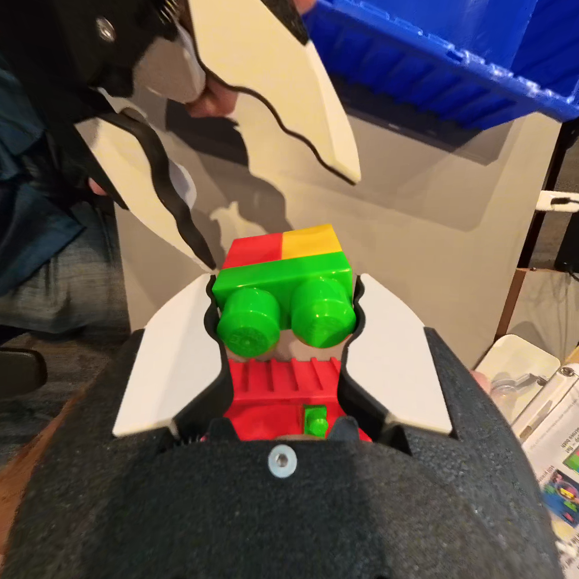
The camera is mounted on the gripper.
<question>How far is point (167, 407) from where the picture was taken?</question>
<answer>64 mm</answer>
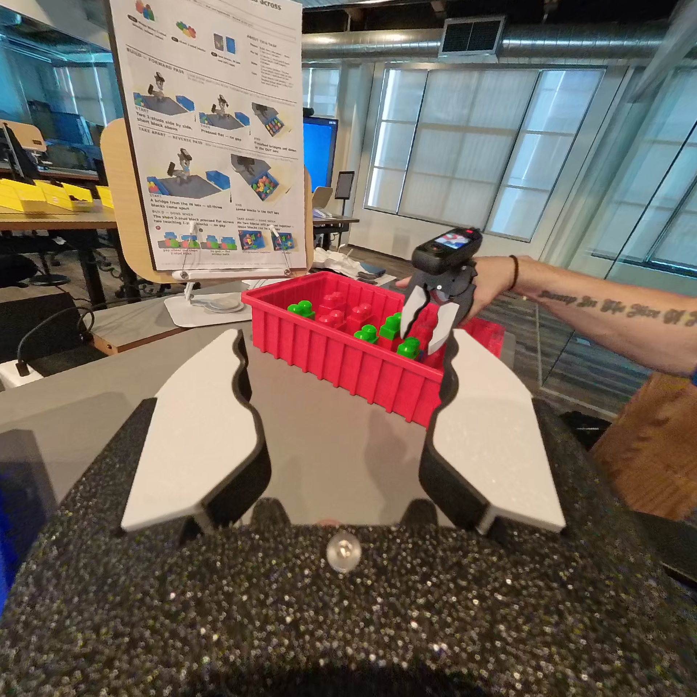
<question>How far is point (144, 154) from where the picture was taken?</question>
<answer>442 mm</answer>
